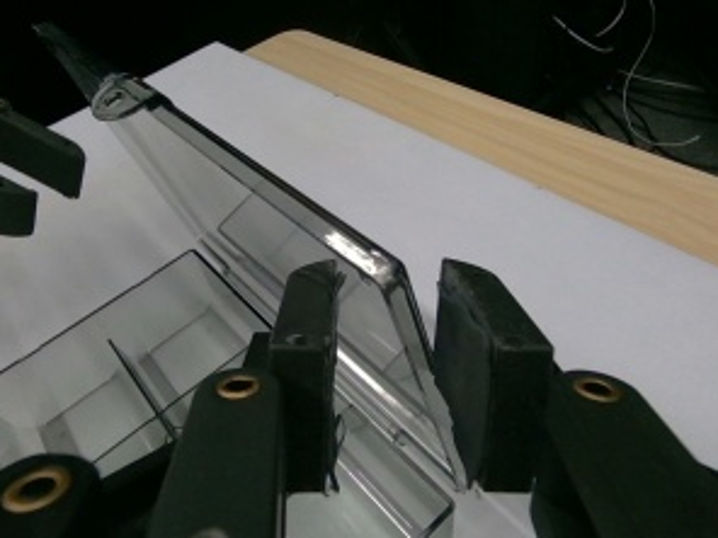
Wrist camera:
depth of the surface at (699, 284) (inches): 10.7
depth of the surface at (386, 187) (inches): 14.1
depth of the surface at (454, 190) (inches): 13.7
depth of the surface at (265, 146) (inches): 16.3
depth of the surface at (617, 122) (inches): 58.3
